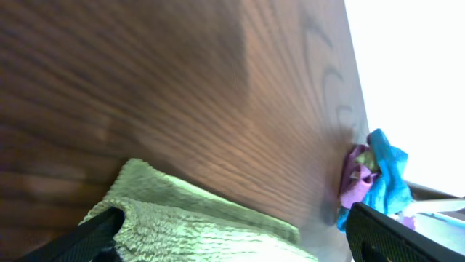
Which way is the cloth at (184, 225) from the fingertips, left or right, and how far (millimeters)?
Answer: left 25 millimeters
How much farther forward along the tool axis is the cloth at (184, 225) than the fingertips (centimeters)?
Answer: 1.8 centimeters
